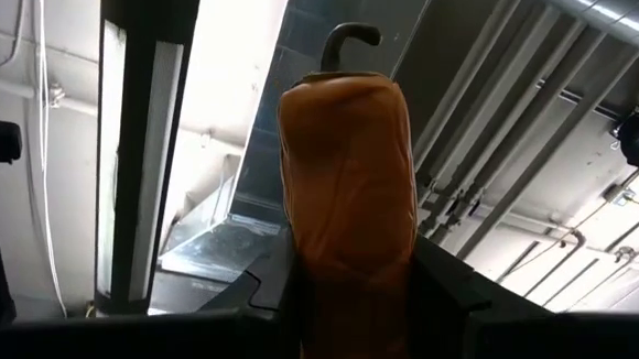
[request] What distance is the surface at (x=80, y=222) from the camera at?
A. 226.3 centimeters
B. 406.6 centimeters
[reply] A.
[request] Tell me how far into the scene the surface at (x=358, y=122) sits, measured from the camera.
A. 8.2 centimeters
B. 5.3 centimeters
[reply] A.
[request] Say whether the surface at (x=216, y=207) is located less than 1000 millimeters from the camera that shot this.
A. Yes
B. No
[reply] B.
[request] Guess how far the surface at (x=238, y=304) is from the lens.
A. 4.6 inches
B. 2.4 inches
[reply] B.
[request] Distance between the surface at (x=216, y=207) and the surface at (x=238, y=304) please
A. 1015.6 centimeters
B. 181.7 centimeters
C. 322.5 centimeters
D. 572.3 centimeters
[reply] B.
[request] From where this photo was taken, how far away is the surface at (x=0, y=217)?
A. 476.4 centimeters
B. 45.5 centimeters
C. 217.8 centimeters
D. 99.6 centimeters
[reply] C.
